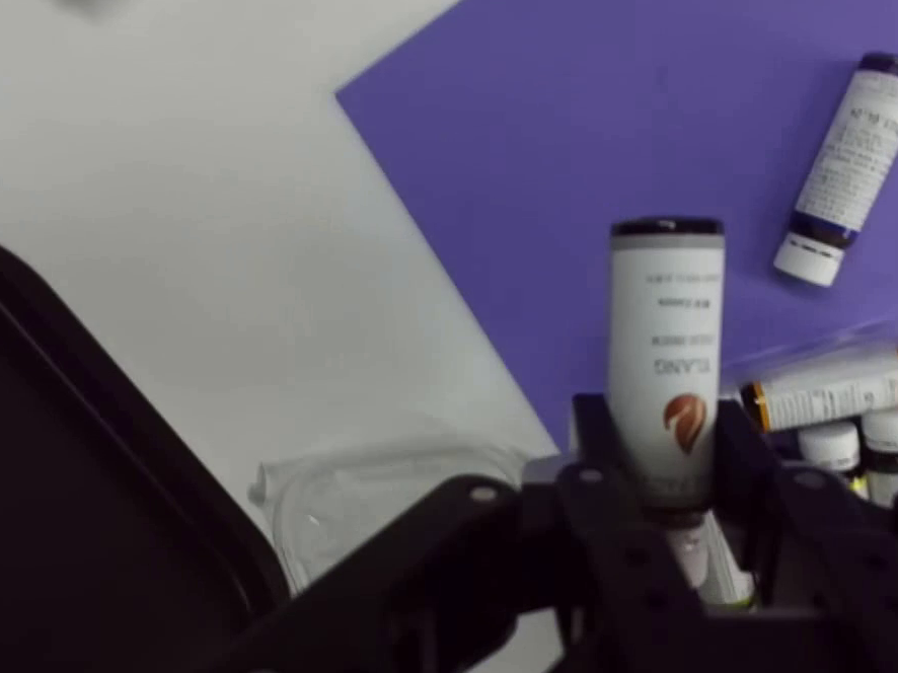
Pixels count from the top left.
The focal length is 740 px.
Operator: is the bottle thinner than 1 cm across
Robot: Nope.
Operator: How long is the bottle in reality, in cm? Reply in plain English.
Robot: It's about 5.8 cm long.
